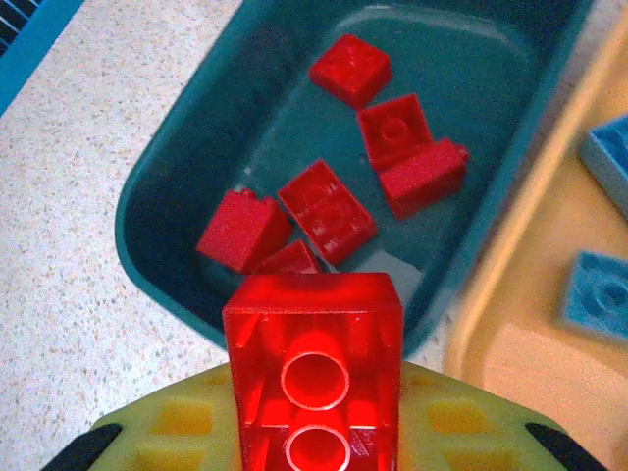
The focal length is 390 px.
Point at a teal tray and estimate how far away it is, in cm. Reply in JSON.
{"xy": [249, 122], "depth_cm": 23.9}
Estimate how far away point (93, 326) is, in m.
0.254
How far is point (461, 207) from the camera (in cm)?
20.4
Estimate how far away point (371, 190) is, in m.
0.223
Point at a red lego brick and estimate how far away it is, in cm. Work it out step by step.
Location: (351, 71)
Edge pixels: (331, 93), (376, 48)
Size in the image = sqrt((376 - 331)^2 + (93 - 48)^2) = 64 px
True size: about 3.7 cm
Distance from the camera = focal length * true size / size in the image = 390 * 3.7 / 64 = 22.5 cm
